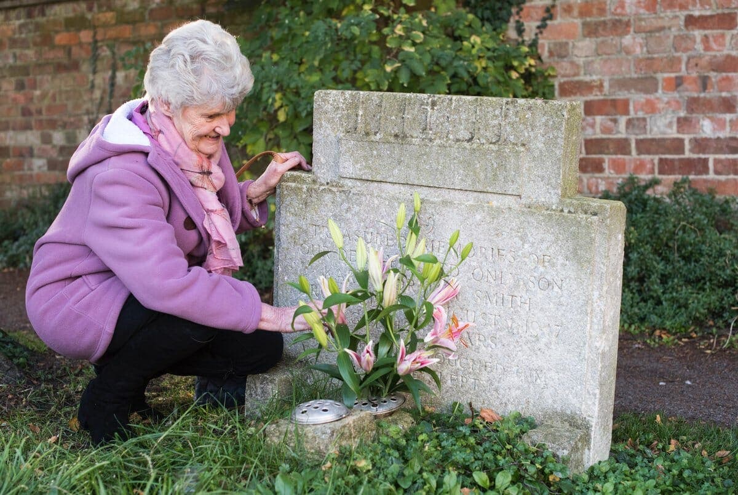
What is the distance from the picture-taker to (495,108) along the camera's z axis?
2748 mm

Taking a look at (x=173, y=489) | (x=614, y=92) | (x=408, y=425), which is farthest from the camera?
(x=614, y=92)

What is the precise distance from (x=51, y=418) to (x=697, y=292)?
12.4ft

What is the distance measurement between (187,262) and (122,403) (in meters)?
0.56

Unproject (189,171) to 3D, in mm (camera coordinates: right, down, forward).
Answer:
(-626, -264, 2758)

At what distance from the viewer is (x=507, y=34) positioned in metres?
5.62

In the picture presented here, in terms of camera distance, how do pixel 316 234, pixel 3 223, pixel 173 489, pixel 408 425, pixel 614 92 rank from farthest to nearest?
pixel 3 223, pixel 614 92, pixel 316 234, pixel 408 425, pixel 173 489

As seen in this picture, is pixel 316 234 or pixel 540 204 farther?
pixel 316 234

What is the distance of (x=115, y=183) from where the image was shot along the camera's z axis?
252 centimetres

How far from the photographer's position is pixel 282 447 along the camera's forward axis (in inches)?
96.2

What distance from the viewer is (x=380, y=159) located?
118 inches

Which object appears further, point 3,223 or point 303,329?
point 3,223

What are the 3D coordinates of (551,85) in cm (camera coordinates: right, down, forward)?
(126, -112, 549)

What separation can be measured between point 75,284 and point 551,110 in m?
1.70

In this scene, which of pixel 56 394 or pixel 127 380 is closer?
pixel 127 380

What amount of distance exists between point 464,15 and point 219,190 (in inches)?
111

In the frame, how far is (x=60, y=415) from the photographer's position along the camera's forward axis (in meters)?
3.19

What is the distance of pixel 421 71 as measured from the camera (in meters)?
4.77

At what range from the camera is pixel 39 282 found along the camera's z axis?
106 inches

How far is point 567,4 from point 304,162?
118 inches

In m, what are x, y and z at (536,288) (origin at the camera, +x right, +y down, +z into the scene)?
(0.58, 0.14, 2.74)

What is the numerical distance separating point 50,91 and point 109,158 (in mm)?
5797

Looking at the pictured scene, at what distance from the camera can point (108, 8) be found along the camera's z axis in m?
7.25
